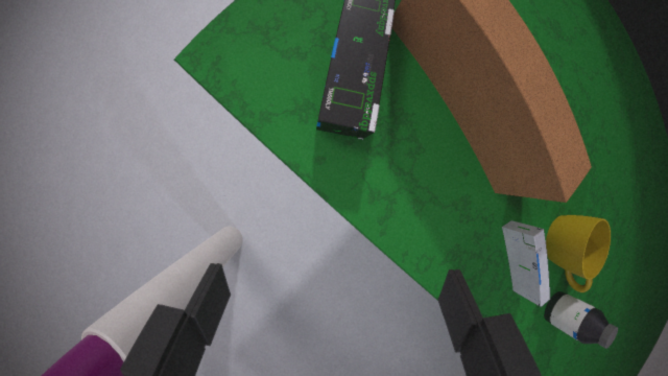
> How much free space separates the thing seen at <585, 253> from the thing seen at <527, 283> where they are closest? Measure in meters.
Roughly 0.047 metres.
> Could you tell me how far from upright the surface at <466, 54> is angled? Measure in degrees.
Roughly 0 deg.
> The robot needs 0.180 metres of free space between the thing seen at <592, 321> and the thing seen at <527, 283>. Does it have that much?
No.
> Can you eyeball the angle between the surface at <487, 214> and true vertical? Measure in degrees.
Roughly 90 deg.
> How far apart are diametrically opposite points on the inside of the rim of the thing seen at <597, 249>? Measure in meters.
Roughly 0.071 metres.
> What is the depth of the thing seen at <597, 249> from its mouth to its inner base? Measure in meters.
Roughly 0.062 metres.
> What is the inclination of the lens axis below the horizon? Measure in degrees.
Roughly 83 deg.
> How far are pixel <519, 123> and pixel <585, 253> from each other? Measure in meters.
Roughly 0.255 metres.
